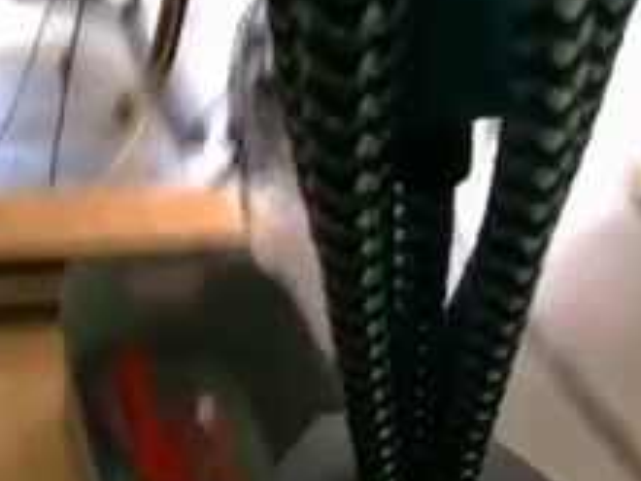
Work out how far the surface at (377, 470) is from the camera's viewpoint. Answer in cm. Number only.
8.3
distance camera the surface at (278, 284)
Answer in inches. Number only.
30.7
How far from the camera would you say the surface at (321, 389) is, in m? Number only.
0.727
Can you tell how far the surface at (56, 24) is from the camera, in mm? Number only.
3126
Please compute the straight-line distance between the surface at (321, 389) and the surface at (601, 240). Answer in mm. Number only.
2504
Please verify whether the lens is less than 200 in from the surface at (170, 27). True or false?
True.
